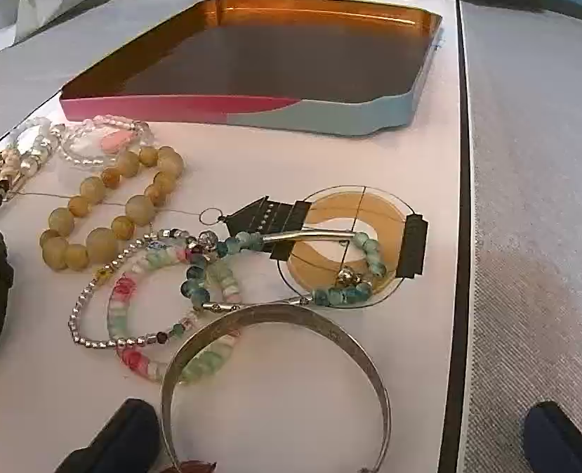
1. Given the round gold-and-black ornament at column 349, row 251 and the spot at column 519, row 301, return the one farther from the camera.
The round gold-and-black ornament at column 349, row 251
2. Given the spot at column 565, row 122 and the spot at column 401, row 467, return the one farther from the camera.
The spot at column 565, row 122
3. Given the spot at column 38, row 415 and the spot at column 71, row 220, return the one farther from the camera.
The spot at column 71, row 220
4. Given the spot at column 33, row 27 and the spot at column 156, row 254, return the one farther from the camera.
The spot at column 33, row 27
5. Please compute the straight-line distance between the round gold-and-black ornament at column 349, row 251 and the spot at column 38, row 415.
Approx. 12.7 centimeters
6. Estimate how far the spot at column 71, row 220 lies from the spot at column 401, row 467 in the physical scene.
Approx. 17.0 centimeters
